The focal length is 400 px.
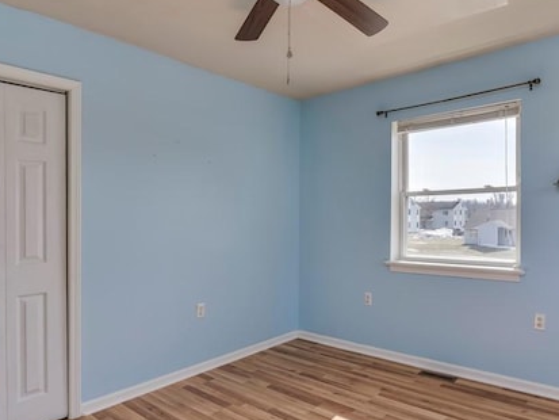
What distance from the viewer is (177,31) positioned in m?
2.85

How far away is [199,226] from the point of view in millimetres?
3480

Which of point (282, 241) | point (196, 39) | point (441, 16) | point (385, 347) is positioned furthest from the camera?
point (282, 241)

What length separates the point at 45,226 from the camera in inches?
108

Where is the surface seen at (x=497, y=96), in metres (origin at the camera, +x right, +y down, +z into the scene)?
(1.66, -0.86, 2.89)

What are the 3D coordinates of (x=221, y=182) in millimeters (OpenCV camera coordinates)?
(-492, -239, 3645)

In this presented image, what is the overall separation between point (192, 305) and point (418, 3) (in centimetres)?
274

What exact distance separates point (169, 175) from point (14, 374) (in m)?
1.61

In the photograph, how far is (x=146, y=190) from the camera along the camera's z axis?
3.15 meters

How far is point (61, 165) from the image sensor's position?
2804 mm

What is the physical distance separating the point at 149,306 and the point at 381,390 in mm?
1842

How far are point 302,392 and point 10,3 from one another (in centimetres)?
307

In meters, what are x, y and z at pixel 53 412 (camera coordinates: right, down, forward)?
(-1.41, 1.29, 2.69)

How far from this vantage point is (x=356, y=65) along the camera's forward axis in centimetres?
331

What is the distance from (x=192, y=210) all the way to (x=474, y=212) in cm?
231

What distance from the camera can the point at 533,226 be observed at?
2681mm

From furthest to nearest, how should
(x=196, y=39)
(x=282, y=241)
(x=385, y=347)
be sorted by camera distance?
1. (x=282, y=241)
2. (x=385, y=347)
3. (x=196, y=39)

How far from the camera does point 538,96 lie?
2.68m

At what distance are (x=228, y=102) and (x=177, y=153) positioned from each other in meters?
0.72

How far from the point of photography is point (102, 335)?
2891 mm

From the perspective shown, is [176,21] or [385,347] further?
[385,347]

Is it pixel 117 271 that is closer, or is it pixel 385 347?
pixel 117 271
